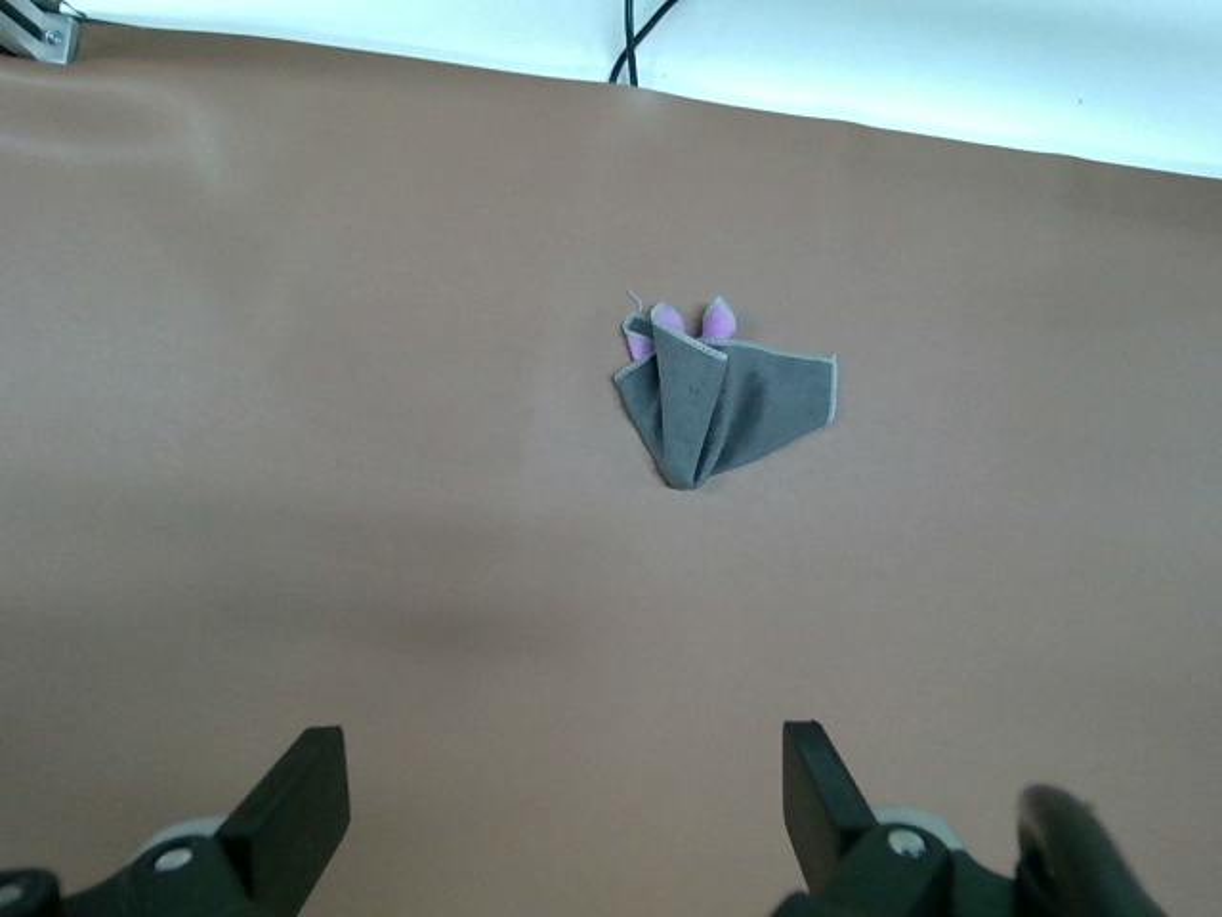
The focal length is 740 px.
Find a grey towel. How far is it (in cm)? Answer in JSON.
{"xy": [711, 405], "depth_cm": 58.3}
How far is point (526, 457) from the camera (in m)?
0.603
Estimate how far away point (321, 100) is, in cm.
60.2
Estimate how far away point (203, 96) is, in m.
0.600
